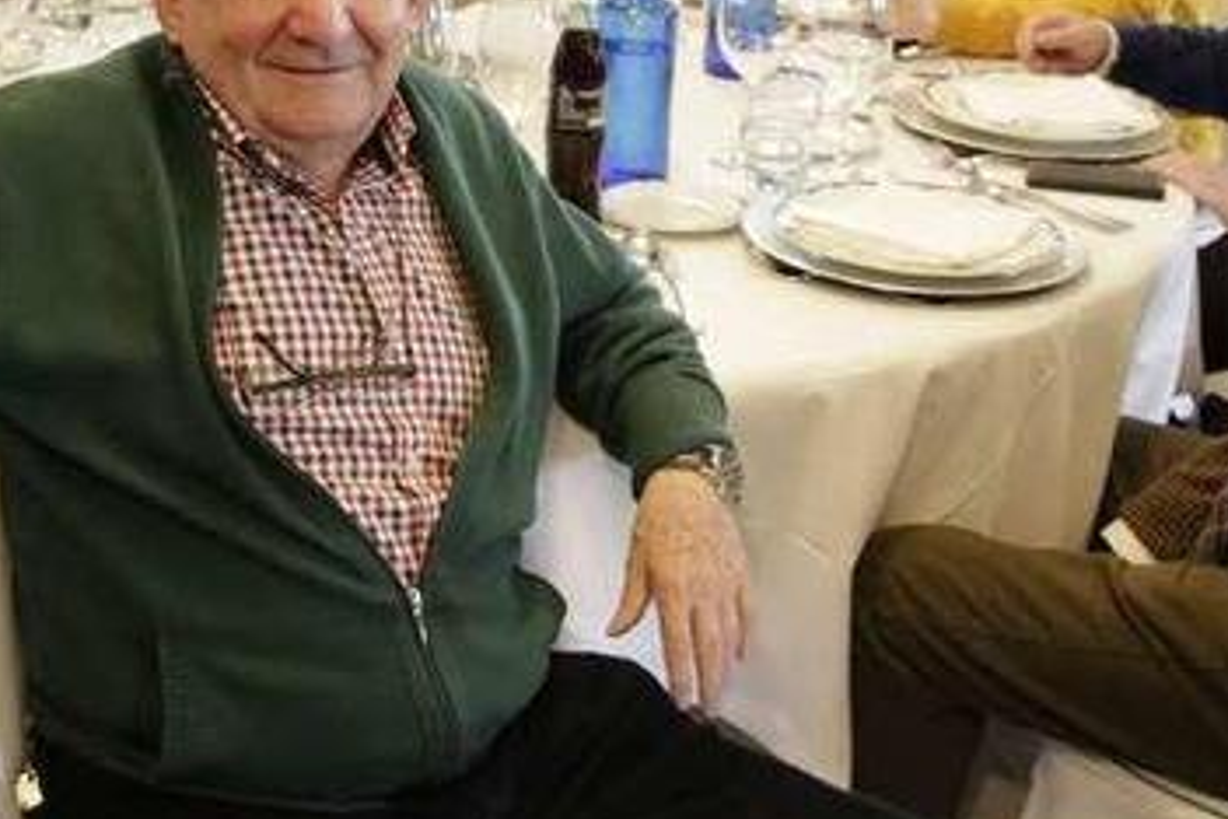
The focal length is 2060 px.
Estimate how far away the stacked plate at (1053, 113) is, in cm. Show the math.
Edge pixels: (895, 100), (1176, 134)
Physical size ≈ 33.2 cm
Apparent size = √((1176 - 895)² + (134 - 100)²) = 283 px
Distance from the camera = focal length × physical size / apparent size = 2060 × 33.2 / 283 = 241.7 cm
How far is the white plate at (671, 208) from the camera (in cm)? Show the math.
Edge pixels: (600, 207), (742, 207)
Physical size ≈ 14.4 cm
Apparent size = 742 - 600 = 142 px
Distance from the camera = focal length × physical size / apparent size = 2060 × 14.4 / 142 = 208.9 cm
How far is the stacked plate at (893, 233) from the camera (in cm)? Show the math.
Edge pixels: (742, 222), (1085, 256)
Physical size ≈ 32.9 cm
Apparent size = √((1085 - 742)² + (256 - 222)²) = 345 px
Distance from the camera = focal length × physical size / apparent size = 2060 × 32.9 / 345 = 196.4 cm
